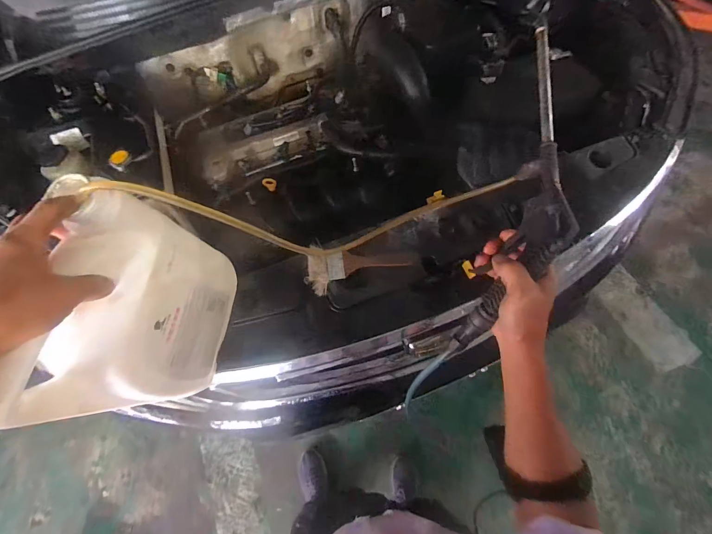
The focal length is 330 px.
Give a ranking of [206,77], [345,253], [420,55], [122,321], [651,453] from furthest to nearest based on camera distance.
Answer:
[651,453] > [206,77] > [420,55] > [345,253] > [122,321]

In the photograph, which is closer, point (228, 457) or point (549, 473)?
point (549, 473)

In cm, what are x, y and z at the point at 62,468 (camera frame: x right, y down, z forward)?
(-114.0, 78.3, 129.7)

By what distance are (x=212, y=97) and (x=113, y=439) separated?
1.393m

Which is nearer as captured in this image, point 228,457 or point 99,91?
point 99,91

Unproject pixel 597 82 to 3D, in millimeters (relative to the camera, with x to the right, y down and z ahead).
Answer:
(568, -434, 786)

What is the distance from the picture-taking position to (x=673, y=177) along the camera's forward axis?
1.827 metres

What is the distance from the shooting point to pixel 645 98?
2.245 ft

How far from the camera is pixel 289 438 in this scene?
52.53 inches

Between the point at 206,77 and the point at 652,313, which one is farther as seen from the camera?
the point at 652,313

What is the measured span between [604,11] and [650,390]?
51.62 inches

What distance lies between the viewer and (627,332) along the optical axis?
1417mm

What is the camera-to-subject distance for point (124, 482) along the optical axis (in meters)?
1.317

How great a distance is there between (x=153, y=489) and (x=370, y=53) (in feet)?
5.895

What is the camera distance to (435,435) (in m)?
1.318

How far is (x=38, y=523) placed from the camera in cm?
119.6

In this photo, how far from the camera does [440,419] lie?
1.320 metres

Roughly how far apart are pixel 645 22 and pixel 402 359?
90.9 cm

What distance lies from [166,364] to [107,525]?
1.411m

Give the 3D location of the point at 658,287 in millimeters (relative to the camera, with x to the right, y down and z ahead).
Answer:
(1386, 92, 1529)

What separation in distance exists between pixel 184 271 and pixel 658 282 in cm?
196.2

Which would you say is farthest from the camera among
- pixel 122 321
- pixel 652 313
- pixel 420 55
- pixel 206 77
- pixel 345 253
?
pixel 652 313

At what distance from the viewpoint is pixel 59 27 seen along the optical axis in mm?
816
